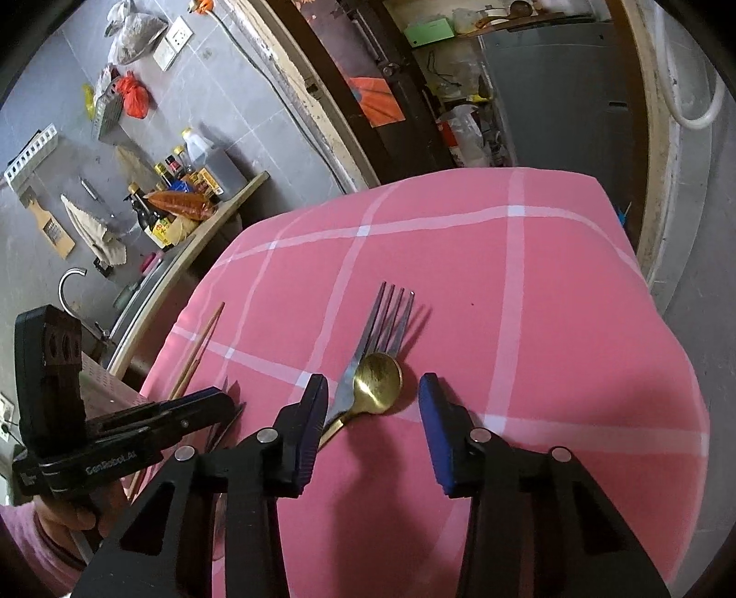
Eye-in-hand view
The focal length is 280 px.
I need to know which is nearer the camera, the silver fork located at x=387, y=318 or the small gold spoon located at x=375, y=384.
small gold spoon
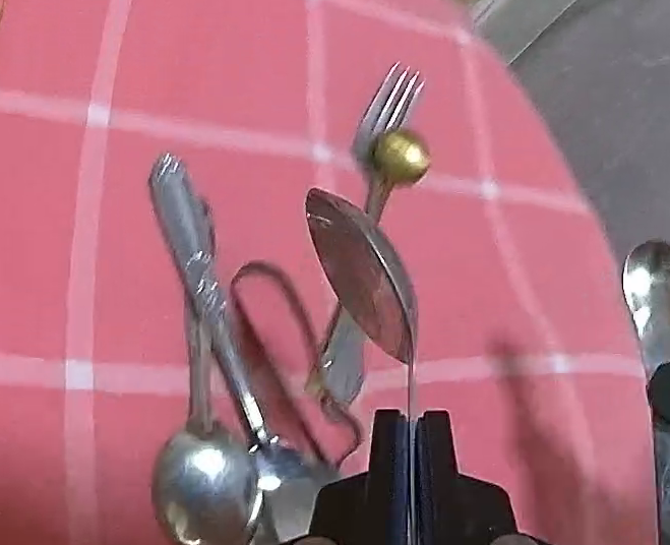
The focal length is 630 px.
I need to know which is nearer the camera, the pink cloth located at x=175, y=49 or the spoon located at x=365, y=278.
spoon
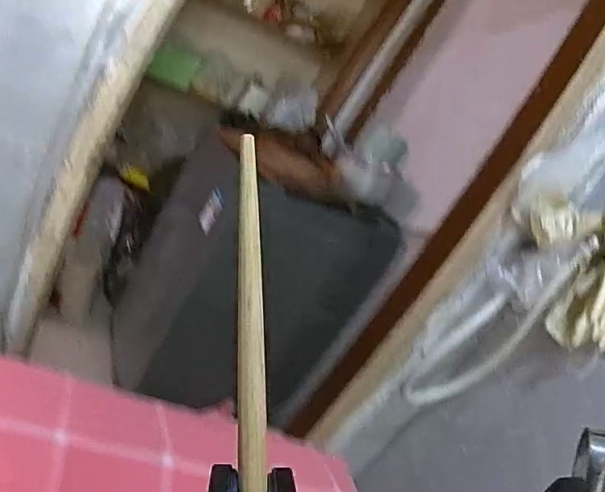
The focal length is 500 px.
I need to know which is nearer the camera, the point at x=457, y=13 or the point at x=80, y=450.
point at x=80, y=450
